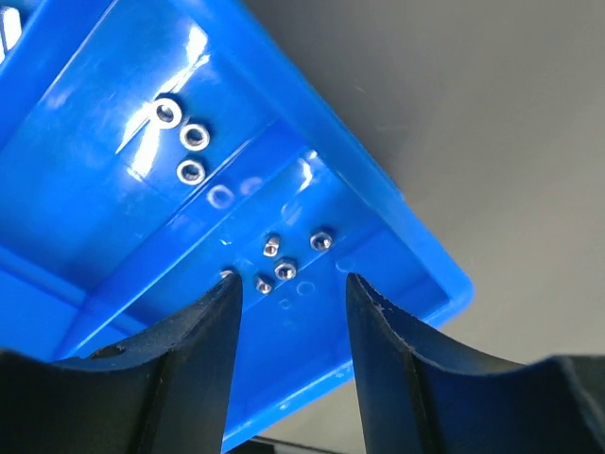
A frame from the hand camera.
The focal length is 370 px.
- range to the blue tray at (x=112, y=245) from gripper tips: 118mm.
